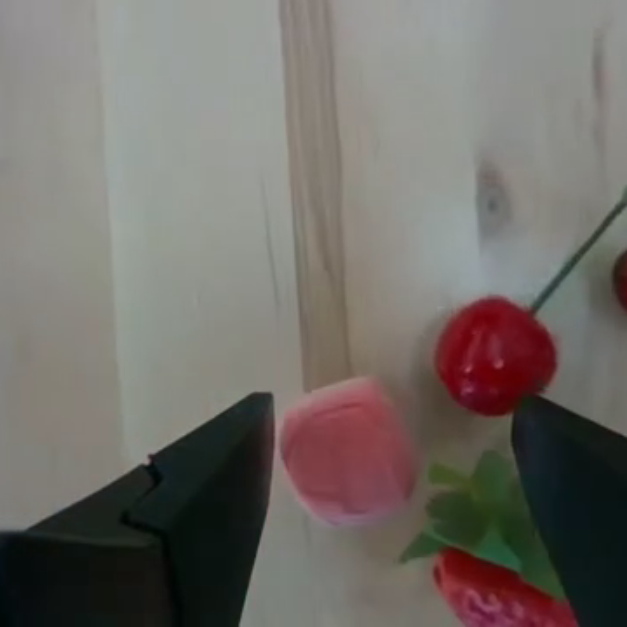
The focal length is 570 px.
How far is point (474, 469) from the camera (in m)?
0.14
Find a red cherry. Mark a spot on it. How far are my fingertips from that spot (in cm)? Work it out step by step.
Where the fingertips would meet: pixel (396, 420), depth ≈ 11.0 cm
Red cherry: pixel (497, 349), depth ≈ 12.0 cm
Forward = object depth - fingertip depth = 12.0 - 11.0 = 1.0 cm
Right of the fingertips ≈ 2.2 cm
Down from the fingertips ≈ -1.3 cm
Distance = √(forward² + right² + down²) = √(1.0² + 2.2² + (-1.3)²) = 2.7 cm
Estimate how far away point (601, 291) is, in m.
0.14
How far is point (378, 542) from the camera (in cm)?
13.9
